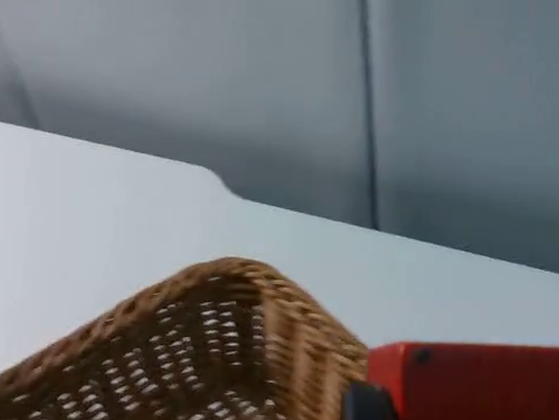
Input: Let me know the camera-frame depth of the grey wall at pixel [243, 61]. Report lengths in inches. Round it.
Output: 24 inches
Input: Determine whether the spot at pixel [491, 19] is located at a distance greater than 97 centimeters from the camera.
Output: no
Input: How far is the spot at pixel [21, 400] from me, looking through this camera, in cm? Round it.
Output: 38 centimeters
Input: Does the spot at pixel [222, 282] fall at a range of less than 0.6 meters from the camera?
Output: yes
